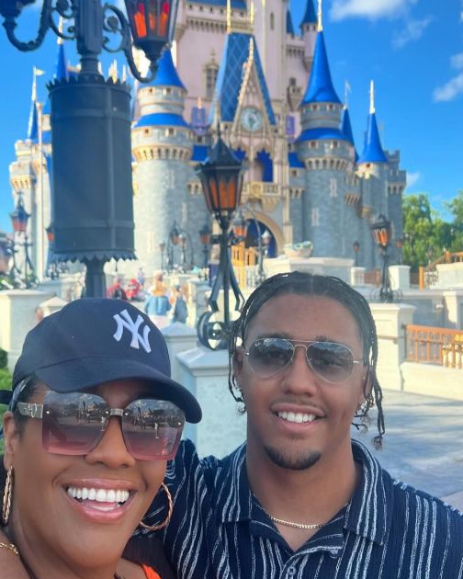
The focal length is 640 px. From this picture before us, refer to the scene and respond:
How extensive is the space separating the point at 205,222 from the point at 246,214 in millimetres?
2790

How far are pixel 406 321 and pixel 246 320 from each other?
1272 cm

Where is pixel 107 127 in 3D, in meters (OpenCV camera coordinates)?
(-0.72, -0.94, 3.71)

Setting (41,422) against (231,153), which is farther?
(231,153)

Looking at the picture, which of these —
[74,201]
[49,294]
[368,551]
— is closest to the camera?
[368,551]

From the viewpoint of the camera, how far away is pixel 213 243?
9.44 m

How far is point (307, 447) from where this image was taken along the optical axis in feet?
5.15

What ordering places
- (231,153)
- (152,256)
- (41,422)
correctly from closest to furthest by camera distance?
(41,422), (231,153), (152,256)

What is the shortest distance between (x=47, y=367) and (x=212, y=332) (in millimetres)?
4377

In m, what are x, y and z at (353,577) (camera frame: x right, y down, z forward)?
(0.28, 0.65, 1.49)

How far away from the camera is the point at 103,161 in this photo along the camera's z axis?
3672 mm

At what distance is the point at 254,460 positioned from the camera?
1698mm

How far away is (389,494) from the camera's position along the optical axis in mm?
1579

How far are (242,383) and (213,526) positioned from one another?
369 millimetres

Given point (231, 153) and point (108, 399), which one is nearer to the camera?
point (108, 399)

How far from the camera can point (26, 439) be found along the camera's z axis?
1221mm

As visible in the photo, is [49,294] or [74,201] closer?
[74,201]

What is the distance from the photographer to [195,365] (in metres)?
5.05

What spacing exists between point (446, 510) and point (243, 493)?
48 centimetres

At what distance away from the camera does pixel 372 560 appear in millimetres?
1501

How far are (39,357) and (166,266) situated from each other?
35.0 meters

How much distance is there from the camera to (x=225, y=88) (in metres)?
41.1

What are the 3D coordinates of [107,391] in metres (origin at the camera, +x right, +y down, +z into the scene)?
(-0.24, 0.19, 1.23)
